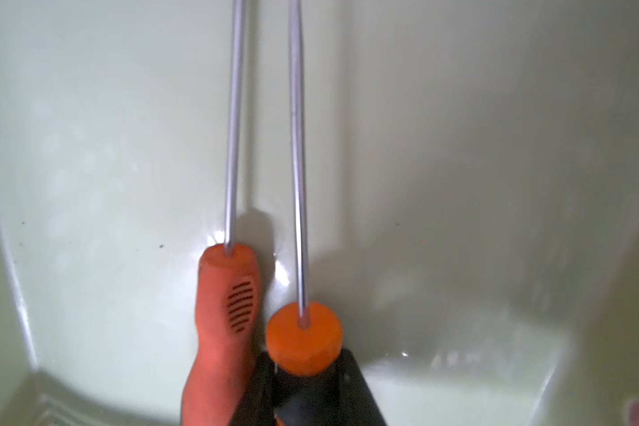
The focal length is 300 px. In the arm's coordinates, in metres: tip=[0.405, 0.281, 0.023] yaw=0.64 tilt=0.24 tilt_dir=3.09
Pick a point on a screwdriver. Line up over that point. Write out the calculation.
Screwdriver: at (228, 270)
Spot straight below the gripper: (302, 367)
Gap right in the image ≈ -0.020 m
Gap up in the image ≈ 0.034 m
Image right, in the arm's axes = (cos(yaw), sin(yaw)) = (cos(0.64), sin(0.64)) = (0.802, 0.597)
Image up, in the arm's axes = (-sin(yaw), cos(yaw)) = (-0.597, 0.802)
Move = gap right × image right + gap up × image up = -0.020 × (0.802, 0.597) + 0.034 × (-0.597, 0.802) = (-0.036, 0.015) m
Goal = tip + move = (0.405, 0.281) + (-0.036, 0.015) = (0.369, 0.296) m
Length of the move = √((-0.036)² + 0.015²) = 0.039 m
Lined up before the move (within 0.02 m)? 0.039 ≥ 0.02, so no
